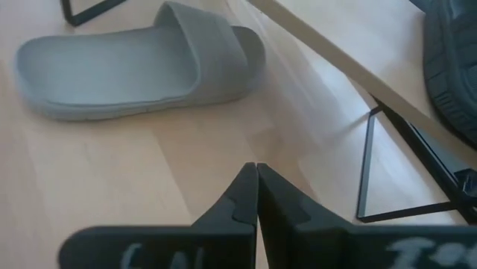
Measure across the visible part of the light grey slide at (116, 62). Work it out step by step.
True size ≈ 26.2 cm
Edges: (17, 77), (261, 42)
Apparent size = sqrt((261 - 17)^2 + (77 - 42)^2) = 246 px
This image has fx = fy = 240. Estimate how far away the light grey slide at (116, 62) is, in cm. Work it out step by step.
Distance = focal length * true size / apparent size = 240 * 26.2 / 246 = 25.6 cm
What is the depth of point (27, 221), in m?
0.17
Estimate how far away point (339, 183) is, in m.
0.31
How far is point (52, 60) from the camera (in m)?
0.21
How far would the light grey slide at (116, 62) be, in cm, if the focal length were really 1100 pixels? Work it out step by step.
Distance = focal length * true size / apparent size = 1100 * 26.2 / 246 = 117.2 cm
